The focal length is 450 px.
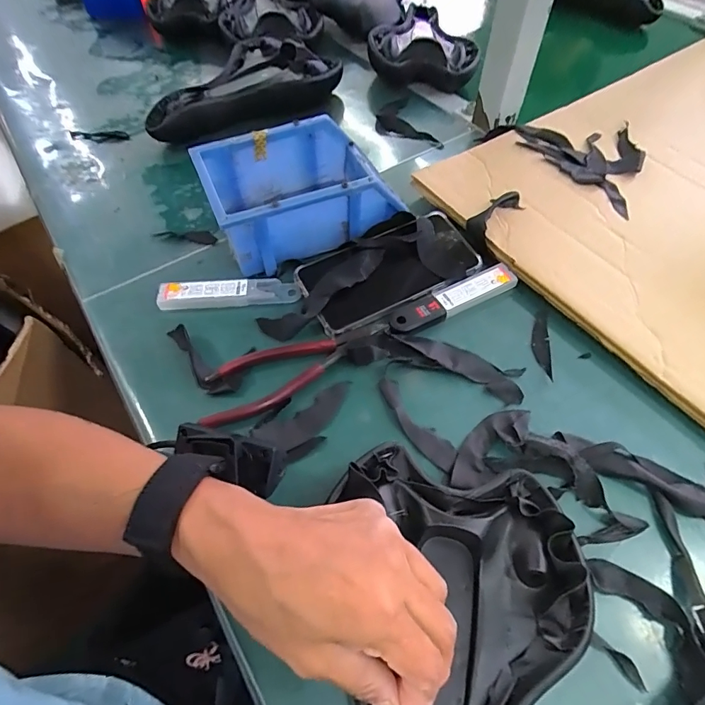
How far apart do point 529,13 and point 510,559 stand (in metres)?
0.511

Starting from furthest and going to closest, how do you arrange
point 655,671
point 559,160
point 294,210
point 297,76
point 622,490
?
point 297,76, point 559,160, point 294,210, point 622,490, point 655,671

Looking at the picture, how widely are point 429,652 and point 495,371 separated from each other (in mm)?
226

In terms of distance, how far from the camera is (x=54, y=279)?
0.797 meters

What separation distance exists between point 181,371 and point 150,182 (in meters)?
0.274

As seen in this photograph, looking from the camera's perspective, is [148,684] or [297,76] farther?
[297,76]

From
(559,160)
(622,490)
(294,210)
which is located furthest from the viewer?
(559,160)

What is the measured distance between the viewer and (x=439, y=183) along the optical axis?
482 mm

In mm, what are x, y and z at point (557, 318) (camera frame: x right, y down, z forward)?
(184, -30, 401)

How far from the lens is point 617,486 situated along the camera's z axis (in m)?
0.318

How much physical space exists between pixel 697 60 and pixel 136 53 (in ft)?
2.733

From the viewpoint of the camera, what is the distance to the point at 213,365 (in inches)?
14.62

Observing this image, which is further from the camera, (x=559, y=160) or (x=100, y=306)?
(x=559, y=160)

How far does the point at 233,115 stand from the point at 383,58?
8.34 inches

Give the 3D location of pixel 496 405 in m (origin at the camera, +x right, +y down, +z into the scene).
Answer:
(0.116, 0.043, 0.359)

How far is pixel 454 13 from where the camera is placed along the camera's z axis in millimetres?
1000

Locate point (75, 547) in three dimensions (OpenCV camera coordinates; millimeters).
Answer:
(-150, 105, 242)

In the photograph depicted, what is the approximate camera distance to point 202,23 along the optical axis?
2.276ft

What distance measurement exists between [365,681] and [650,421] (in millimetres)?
288

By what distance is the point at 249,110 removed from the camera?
1.917 feet

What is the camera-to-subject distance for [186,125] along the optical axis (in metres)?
0.554

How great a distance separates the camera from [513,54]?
0.481 meters

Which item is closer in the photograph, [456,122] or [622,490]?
[622,490]
